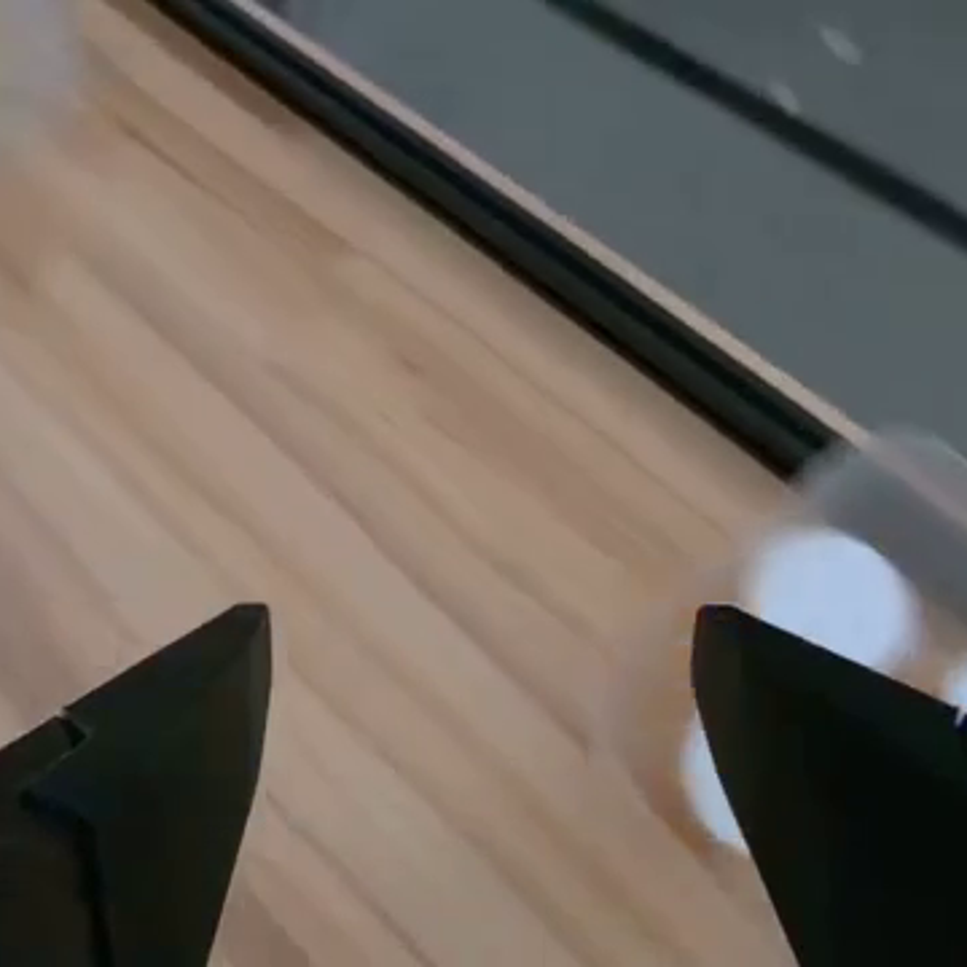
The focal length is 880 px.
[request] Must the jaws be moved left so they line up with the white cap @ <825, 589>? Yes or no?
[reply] no
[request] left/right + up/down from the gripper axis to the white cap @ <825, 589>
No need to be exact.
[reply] 0.11m to the right, then 0.06m down
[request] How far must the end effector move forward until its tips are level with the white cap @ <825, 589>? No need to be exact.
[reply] 0.13m
